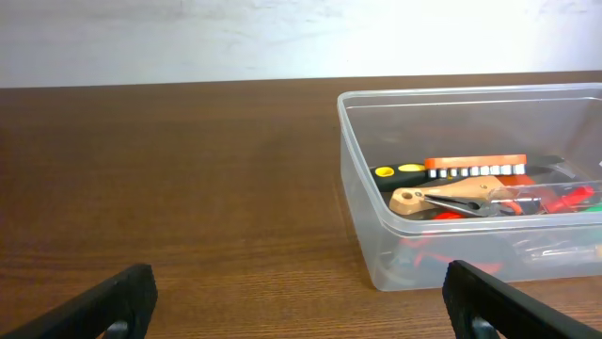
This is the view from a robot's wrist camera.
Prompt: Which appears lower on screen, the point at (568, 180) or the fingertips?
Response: the fingertips

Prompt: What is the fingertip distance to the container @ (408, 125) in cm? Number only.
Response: 28.9

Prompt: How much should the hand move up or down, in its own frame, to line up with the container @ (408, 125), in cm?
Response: down 3.4

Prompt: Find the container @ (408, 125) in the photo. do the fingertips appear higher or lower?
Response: lower

